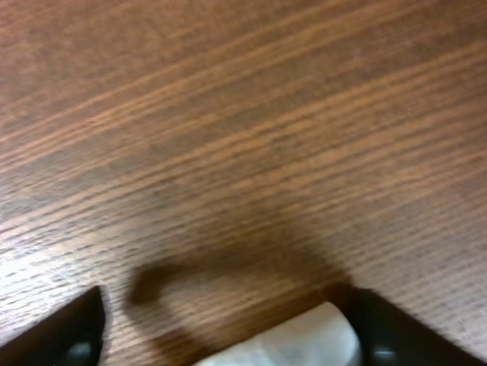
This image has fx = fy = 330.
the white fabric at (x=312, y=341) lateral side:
right
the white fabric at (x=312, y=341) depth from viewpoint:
9cm
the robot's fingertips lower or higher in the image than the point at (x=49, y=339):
higher
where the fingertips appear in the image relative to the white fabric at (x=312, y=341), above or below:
above
